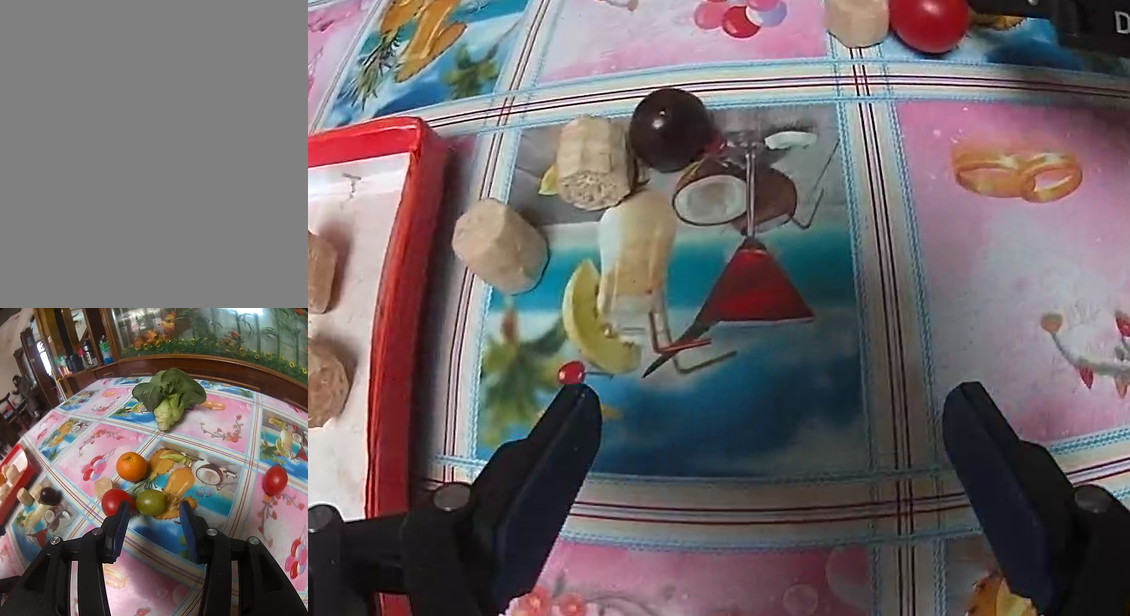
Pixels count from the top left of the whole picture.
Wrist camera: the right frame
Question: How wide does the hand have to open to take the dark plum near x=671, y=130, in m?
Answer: 0.028 meters

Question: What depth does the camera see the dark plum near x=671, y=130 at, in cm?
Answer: 15.8 centimeters

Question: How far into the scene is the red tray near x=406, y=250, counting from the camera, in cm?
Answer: 13.7 centimeters

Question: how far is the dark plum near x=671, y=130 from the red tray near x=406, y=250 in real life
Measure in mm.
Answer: 94 millimeters

